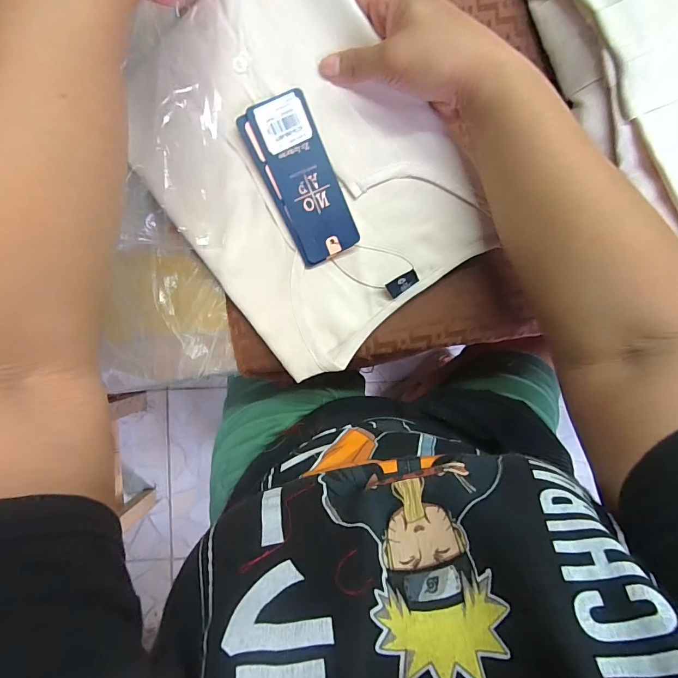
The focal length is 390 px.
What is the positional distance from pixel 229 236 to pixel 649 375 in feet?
0.97

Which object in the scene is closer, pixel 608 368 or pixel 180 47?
pixel 608 368

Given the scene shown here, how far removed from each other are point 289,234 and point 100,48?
162 millimetres

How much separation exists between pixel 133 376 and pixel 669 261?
37.9 cm

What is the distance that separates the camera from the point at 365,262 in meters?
0.31

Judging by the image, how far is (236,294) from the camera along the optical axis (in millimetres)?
315

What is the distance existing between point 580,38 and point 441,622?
0.42 m

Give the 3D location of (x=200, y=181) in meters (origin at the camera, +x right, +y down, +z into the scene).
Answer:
(-0.108, -0.123, 0.303)

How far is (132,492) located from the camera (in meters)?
0.96

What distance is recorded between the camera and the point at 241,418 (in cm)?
46.3

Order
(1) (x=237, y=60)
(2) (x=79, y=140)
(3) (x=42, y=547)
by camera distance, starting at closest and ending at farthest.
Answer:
(3) (x=42, y=547)
(2) (x=79, y=140)
(1) (x=237, y=60)

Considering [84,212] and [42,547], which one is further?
[84,212]

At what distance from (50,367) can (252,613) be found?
13.9 centimetres

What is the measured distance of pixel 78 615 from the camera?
0.443ft

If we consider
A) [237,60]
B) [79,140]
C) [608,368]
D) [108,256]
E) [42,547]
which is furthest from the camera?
[237,60]

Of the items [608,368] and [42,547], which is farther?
[608,368]

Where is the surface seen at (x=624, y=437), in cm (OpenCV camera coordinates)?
(15.1, 5.2, 20.5)

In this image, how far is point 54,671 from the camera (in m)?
0.13

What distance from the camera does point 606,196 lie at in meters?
0.22

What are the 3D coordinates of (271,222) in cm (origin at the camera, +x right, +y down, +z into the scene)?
(-5.4, -9.3, 31.0)

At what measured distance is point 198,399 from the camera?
3.162 ft

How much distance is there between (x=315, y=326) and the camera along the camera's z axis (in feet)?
1.04

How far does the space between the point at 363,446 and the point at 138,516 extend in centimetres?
83.8
